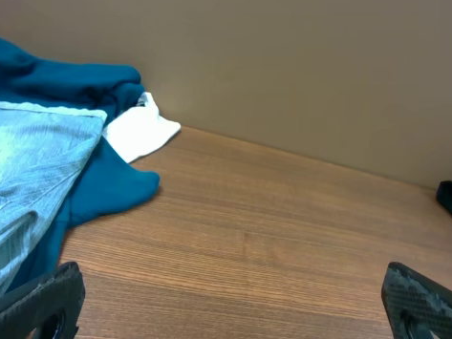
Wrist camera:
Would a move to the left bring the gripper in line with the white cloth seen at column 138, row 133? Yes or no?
yes
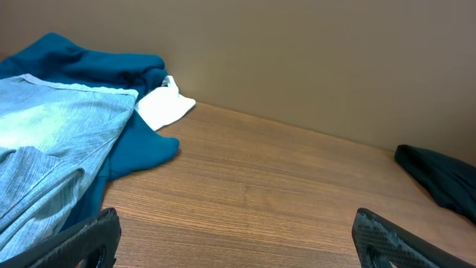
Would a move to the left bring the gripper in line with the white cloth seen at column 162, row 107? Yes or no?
yes
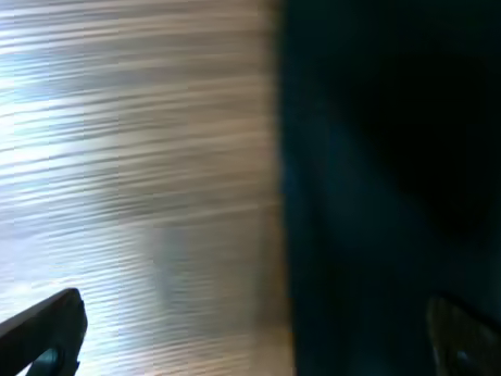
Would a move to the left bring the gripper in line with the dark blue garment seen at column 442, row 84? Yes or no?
no
